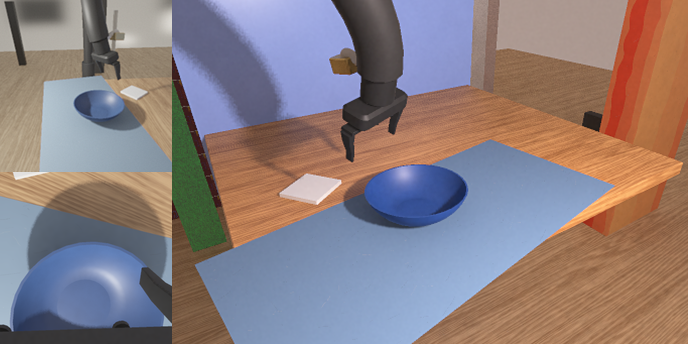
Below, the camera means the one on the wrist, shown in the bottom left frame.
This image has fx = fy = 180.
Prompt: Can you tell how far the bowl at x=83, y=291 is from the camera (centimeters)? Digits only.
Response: 24

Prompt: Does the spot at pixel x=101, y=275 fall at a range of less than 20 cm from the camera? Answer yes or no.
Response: no

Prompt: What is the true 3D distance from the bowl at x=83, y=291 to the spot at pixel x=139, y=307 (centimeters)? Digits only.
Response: 7

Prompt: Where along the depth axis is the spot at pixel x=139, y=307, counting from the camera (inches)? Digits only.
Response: 9

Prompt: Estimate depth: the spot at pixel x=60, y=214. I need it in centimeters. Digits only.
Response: 23

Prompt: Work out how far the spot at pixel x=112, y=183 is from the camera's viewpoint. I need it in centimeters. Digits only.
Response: 24

